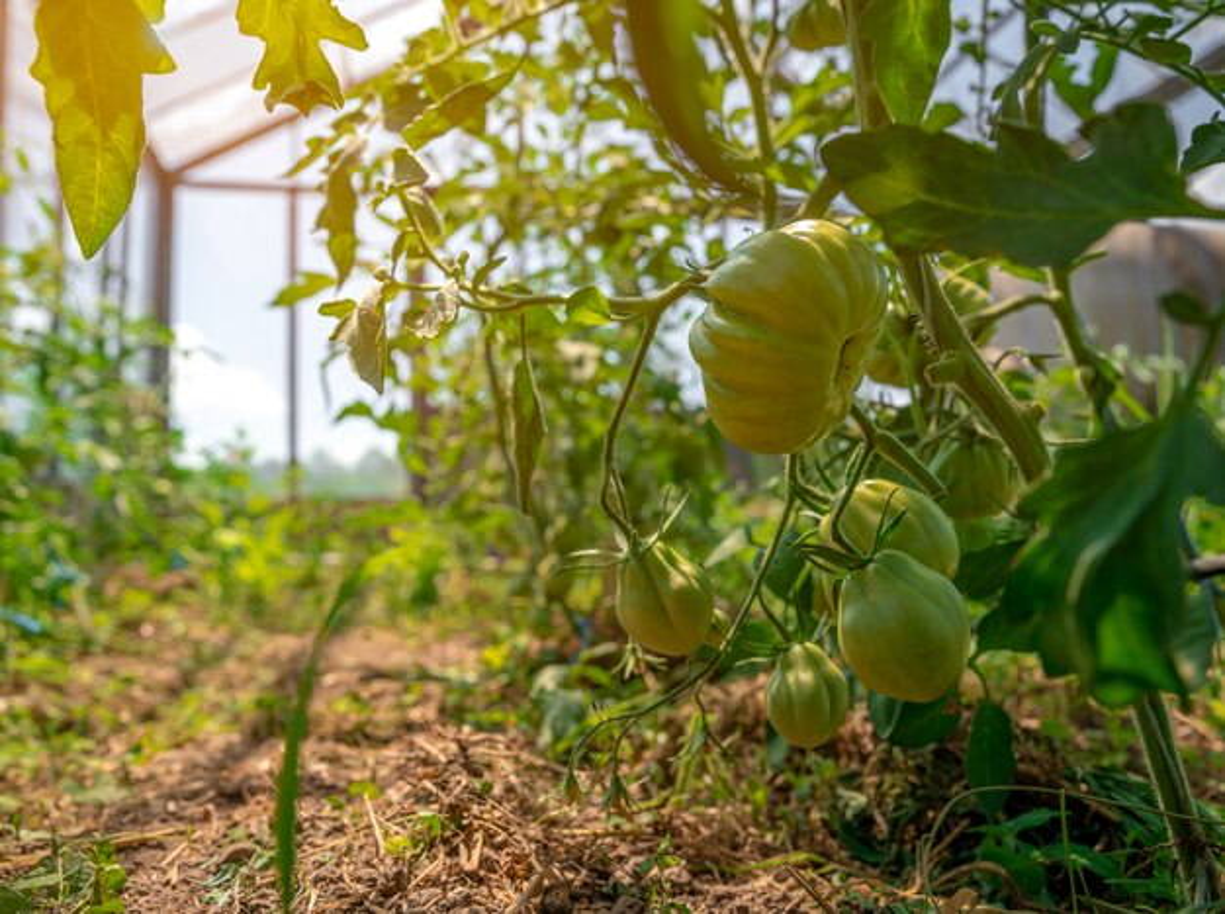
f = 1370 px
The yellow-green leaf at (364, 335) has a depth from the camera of 587 mm.
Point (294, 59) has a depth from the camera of 570 mm.
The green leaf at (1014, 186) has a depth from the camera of 451 mm.
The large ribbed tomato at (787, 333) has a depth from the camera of 524 mm.
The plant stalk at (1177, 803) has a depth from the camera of 601 mm.
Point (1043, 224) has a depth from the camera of 451 mm.
